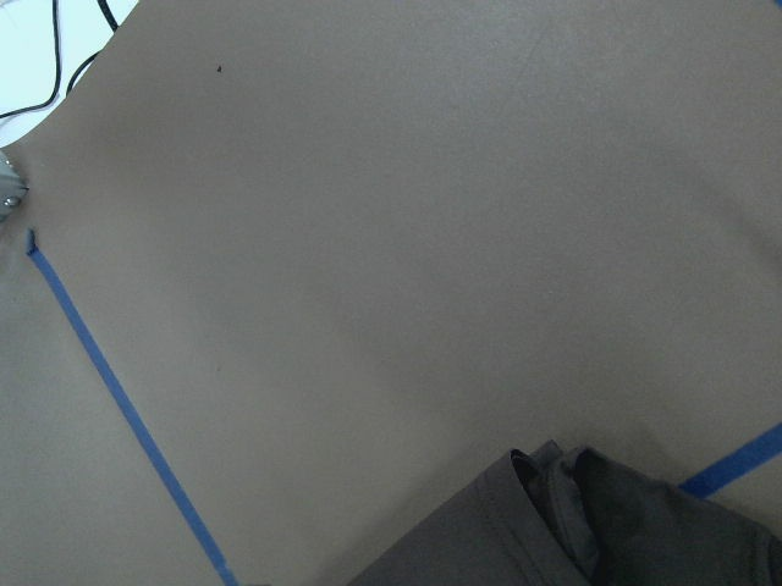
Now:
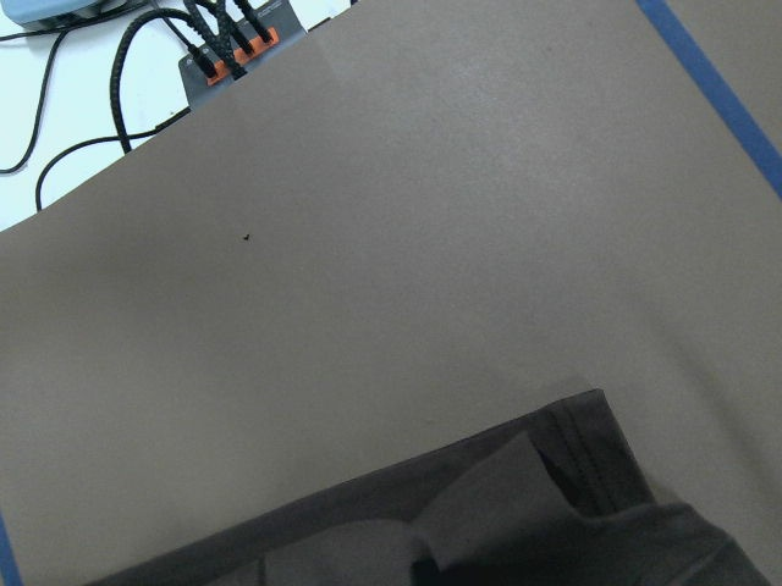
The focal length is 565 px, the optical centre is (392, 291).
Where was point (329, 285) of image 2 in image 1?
[290, 88]
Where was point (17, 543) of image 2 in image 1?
[107, 356]
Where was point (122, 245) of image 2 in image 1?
[129, 107]
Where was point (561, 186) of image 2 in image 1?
out of view
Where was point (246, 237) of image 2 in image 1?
[219, 68]
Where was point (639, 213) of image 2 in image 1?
out of view
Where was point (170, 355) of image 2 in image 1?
[183, 182]
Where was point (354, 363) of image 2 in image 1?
[321, 145]
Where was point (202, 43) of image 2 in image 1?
out of view
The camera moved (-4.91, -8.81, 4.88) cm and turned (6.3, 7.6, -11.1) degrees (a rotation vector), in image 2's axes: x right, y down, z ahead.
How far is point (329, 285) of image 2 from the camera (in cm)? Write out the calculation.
Same point in image 1: (290, 88)
Lens distortion: small
Corrected for the turn = (290, 88) rotated by (-6.3, -7.6, 11.1) degrees = (251, 128)
Shift in y = 128 − 285 = -157 px
Pixels from centre = 128 − 291 = -163 px
Depth = (focal length × move down − pixels from centre × move ahead) ÷ shift = (565 × (-8.81) − (-163) × 4.88) ÷ (-157) = (-4977.65 − (-795.44)) ÷ (-157) = -4182.21 ÷ (-157) = 26.6 cm
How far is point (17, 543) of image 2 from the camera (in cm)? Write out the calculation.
Same point in image 1: (107, 356)
Lens distortion: small
Corrected for the turn = (107, 356) rotated by (-6.3, -7.6, 11.1) degrees = (-14, 358)
Shift in y = 358 − 543 = -185 px
Pixels from centre = 358 − 291 = 67 px
Depth = (focal length × move down − pixels from centre × move ahead) ÷ shift = (565 × (-8.81) − 67 × 4.88) ÷ (-185) = (-4977.65 − 326.96) ÷ (-185) = -5304.61 ÷ (-185) = 28.7 cm
